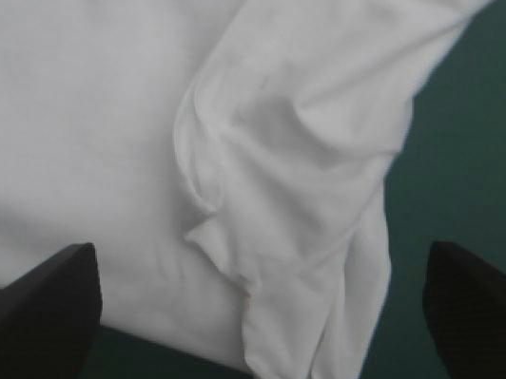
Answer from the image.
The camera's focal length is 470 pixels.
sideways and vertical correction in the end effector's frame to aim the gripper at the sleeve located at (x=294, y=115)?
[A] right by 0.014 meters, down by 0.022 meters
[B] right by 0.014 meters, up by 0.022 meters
B

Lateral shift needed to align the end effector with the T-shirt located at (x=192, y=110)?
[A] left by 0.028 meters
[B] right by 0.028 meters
A

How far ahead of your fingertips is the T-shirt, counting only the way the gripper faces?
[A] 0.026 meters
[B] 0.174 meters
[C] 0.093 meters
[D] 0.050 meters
C

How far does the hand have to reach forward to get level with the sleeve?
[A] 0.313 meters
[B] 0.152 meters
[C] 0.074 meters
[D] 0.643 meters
C

